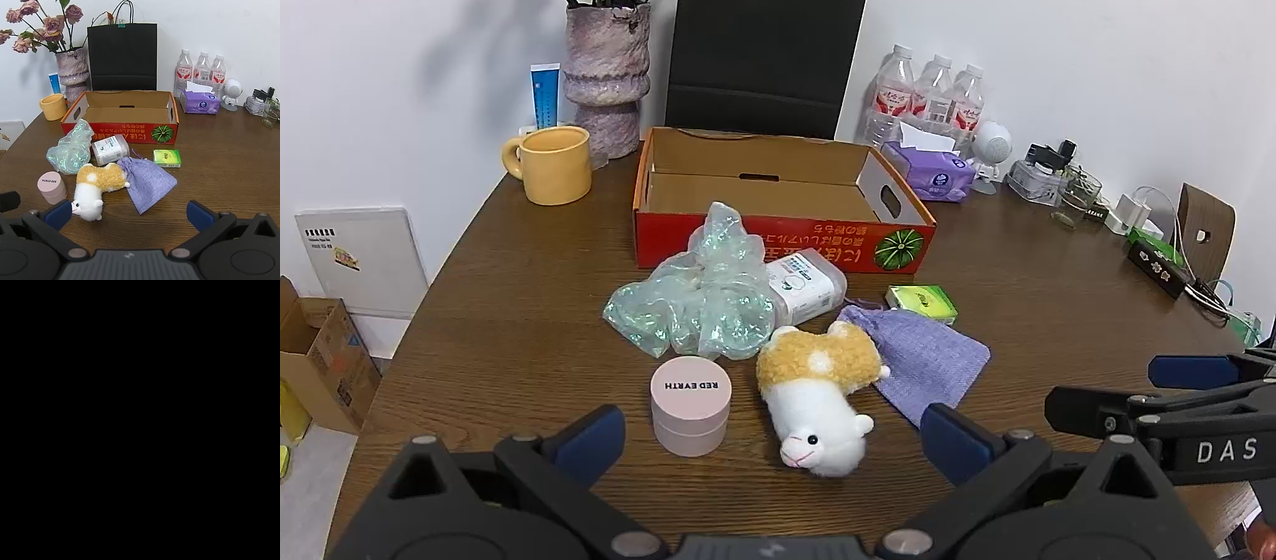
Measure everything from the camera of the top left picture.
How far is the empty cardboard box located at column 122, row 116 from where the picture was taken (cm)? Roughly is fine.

62

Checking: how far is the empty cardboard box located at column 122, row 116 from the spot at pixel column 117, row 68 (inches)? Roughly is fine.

7

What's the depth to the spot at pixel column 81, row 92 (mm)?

712

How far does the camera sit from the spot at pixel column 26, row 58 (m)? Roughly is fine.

0.71

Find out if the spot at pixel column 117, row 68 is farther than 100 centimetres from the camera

no

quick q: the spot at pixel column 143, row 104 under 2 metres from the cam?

yes

